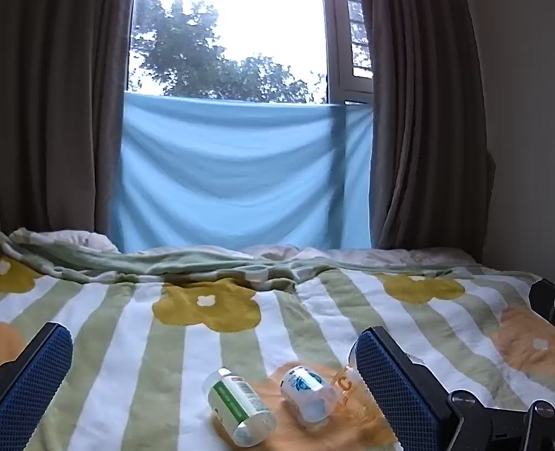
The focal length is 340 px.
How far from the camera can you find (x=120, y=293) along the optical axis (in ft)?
2.377

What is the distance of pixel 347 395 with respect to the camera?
0.427 metres

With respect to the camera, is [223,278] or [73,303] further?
[223,278]

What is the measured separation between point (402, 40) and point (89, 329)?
145.4 centimetres

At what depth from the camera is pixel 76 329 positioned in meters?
0.543

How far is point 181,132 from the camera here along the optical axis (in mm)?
1263

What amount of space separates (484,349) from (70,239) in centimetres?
109.4

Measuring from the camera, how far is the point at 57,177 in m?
0.961

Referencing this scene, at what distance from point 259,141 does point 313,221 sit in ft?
1.320

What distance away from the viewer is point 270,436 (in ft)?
1.282

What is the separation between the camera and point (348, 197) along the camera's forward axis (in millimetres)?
1466

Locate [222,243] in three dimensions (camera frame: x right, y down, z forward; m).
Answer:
(-0.221, 0.073, 1.364)

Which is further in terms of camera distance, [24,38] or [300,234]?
[300,234]

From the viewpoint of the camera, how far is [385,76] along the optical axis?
123.4 centimetres

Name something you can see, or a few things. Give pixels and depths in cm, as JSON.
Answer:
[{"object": "green-label cup", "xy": [238, 407], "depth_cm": 37.3}, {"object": "orange-tinted cup", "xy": [346, 384], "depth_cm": 43.8}]

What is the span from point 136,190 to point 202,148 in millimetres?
312

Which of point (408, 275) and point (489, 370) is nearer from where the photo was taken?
point (489, 370)

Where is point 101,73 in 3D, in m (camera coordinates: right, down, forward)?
(-0.593, -0.541, 0.984)
